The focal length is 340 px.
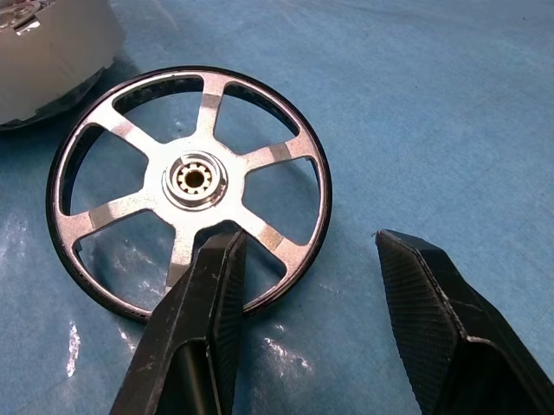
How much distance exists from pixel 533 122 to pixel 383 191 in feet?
0.299

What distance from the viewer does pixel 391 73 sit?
178mm

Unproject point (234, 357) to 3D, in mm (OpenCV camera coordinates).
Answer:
(-9, 35, 81)

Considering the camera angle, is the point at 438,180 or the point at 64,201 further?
the point at 438,180

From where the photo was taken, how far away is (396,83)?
174 millimetres

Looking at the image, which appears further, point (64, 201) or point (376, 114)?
point (376, 114)

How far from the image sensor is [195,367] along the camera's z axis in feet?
0.199

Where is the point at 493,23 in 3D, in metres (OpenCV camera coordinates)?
(0.135, -0.113, 0.205)

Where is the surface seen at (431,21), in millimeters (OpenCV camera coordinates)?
(98, -115, 207)

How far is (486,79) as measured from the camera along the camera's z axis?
177 millimetres

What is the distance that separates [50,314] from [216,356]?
0.070 m

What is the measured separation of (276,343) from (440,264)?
52 millimetres

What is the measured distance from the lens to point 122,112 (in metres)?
0.108

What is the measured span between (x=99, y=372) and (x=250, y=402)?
43mm

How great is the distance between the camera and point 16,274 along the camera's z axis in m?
0.109

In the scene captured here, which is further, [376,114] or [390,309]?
[376,114]

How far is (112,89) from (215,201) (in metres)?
0.047

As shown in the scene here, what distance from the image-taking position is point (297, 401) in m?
0.094

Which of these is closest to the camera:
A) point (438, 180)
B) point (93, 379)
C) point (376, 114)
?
point (93, 379)

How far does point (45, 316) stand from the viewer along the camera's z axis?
103mm

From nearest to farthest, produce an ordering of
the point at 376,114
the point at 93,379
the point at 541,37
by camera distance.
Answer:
1. the point at 93,379
2. the point at 376,114
3. the point at 541,37

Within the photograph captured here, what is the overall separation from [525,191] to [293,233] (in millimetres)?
99

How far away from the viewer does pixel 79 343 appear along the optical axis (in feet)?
0.325
